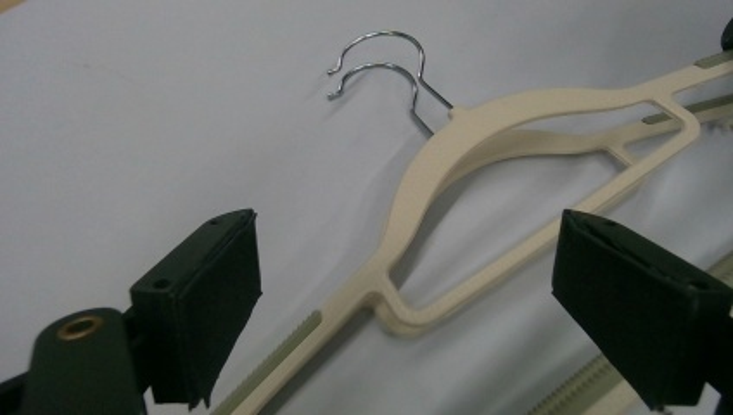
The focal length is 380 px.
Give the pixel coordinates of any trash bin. no trash bin visible
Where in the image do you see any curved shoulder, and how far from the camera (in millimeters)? (433, 163), 182 millimeters
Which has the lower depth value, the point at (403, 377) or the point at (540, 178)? the point at (403, 377)
